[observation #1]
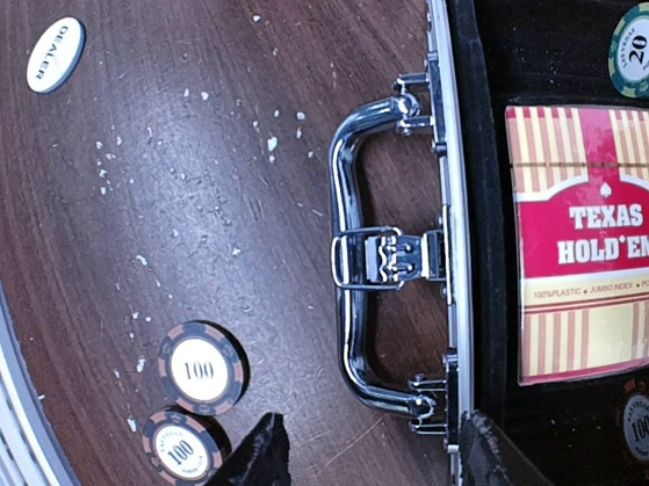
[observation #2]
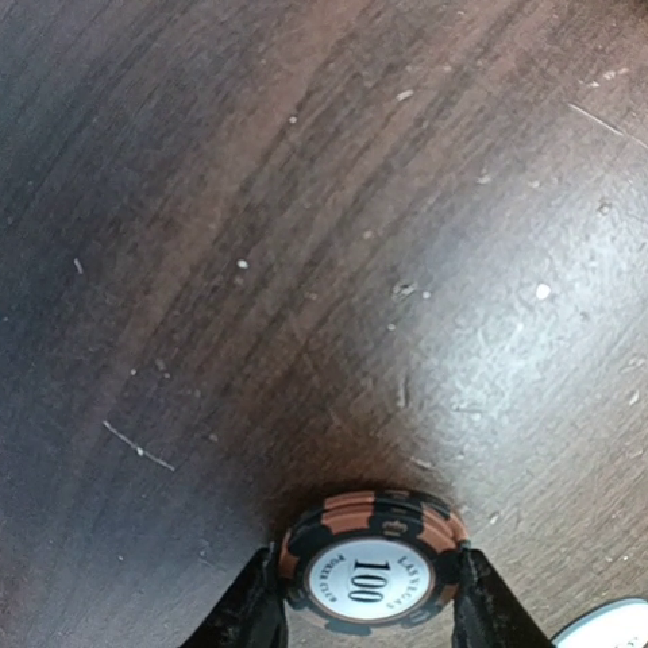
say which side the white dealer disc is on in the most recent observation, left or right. right
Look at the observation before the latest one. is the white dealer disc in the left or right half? left
